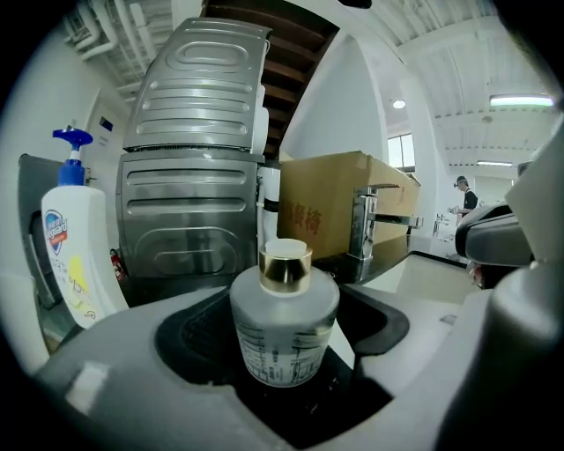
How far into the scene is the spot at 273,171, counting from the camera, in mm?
The spot at 273,171 sits about 1132 millimeters away.
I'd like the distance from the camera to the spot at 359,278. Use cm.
The camera is 21.1 centimeters from the spot at 359,278.
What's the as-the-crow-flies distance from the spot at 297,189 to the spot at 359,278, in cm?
They're about 42.3 centimeters apart.
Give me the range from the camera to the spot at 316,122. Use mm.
The depth is 1235 millimeters.
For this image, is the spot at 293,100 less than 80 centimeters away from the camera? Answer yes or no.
no
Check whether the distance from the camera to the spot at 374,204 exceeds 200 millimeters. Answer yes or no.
yes
